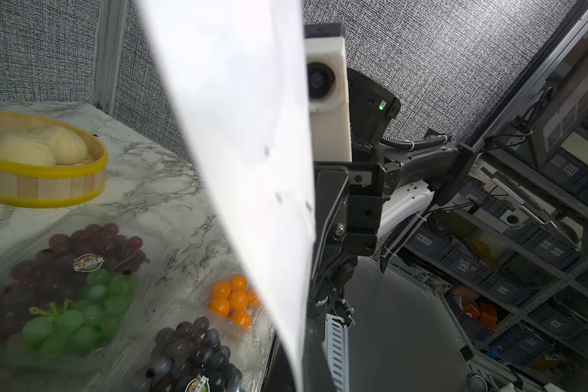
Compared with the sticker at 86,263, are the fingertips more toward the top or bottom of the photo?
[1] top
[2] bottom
2
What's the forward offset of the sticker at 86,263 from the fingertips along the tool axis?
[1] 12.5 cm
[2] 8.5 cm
1
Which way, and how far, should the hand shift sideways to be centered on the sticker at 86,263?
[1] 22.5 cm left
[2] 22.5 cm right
1
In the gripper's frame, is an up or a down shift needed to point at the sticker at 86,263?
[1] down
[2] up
1
